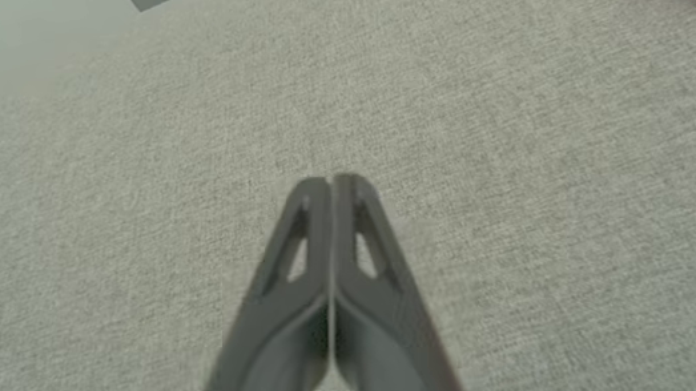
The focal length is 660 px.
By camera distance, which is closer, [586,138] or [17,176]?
[586,138]

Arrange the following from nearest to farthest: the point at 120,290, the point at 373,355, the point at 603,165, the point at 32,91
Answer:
the point at 373,355 < the point at 603,165 < the point at 120,290 < the point at 32,91

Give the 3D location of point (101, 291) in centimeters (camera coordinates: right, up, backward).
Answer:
(-9.2, -3.6, -24.6)

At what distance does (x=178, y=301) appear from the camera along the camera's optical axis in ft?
0.75

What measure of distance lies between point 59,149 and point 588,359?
269mm

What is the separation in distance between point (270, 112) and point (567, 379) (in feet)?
0.53

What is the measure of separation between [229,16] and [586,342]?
0.883ft

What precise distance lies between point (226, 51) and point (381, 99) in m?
0.11

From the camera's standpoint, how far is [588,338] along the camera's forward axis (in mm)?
174

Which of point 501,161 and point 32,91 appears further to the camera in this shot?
point 32,91

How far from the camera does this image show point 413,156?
23.3 cm

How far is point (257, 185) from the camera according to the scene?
252 mm

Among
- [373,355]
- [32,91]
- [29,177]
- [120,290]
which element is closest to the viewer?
[373,355]

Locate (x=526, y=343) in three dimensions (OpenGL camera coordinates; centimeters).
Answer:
(4.6, -3.8, -17.9)

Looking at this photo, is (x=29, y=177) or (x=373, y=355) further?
(x=29, y=177)

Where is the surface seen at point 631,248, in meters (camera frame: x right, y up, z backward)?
(0.076, -0.014, -0.185)

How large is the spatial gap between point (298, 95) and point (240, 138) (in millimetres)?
31

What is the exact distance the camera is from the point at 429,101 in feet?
0.81

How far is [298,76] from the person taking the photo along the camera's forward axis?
29.1 cm

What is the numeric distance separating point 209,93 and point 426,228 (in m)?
0.15

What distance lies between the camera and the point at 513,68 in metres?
0.24

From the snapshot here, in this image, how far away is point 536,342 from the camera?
0.18 metres

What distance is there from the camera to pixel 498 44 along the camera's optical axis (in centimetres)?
25.5
